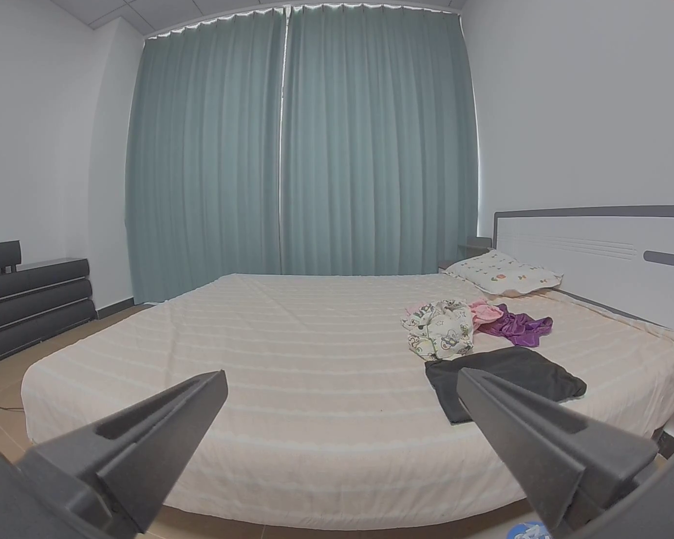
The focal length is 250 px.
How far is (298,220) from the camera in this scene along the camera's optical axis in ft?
6.651

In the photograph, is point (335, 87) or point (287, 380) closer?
point (287, 380)

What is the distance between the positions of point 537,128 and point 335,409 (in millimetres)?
1767

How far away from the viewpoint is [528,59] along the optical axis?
1.028m

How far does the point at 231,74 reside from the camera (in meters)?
1.783

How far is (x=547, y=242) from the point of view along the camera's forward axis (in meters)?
1.159

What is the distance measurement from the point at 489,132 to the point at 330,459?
2.265 m

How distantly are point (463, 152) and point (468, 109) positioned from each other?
405mm

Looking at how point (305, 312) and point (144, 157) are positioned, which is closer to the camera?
point (305, 312)

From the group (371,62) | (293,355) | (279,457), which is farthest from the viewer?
(371,62)

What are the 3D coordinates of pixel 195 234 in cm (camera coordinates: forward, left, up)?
(205.3, 125.1, 29.2)

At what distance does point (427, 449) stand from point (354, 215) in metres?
1.810

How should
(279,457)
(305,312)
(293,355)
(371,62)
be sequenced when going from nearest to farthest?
1. (279,457)
2. (293,355)
3. (305,312)
4. (371,62)

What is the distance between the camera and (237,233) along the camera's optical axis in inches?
80.71

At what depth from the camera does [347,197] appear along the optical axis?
6.527ft

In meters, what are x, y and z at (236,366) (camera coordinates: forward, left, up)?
(0.608, 0.255, -0.252)

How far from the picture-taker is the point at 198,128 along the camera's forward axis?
1.876 metres

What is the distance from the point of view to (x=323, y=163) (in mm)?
1940

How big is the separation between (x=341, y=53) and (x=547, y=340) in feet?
8.035

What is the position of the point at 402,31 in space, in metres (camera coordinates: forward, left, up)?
(1.683, -0.598, 2.149)

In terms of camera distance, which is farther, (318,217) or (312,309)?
(318,217)

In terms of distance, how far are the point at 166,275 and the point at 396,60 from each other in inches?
113.16

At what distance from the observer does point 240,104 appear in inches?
72.47
